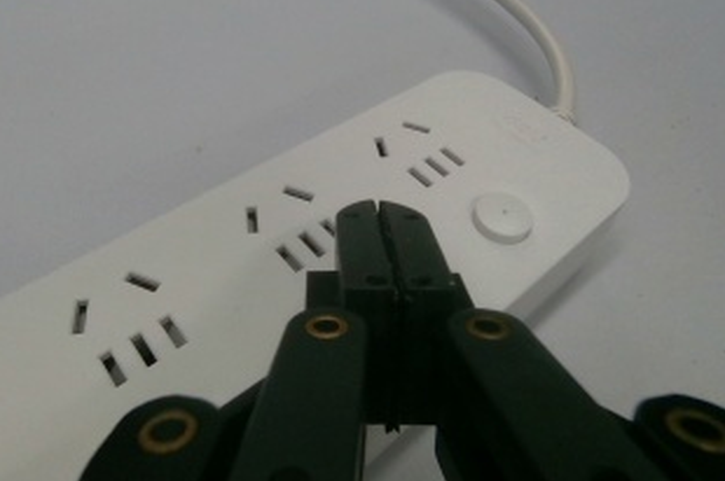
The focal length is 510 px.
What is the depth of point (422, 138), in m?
0.14
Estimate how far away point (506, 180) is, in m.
0.13
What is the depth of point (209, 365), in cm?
9.7
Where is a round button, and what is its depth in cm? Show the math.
Location: (501, 213)
Edge pixels: (473, 218), (532, 218)
Size in pixels = 532 - 473 = 59 px
Physical size: about 1.5 cm
Distance = focal length * physical size / size in pixels = 510 * 1.5 / 59 = 13.0 cm
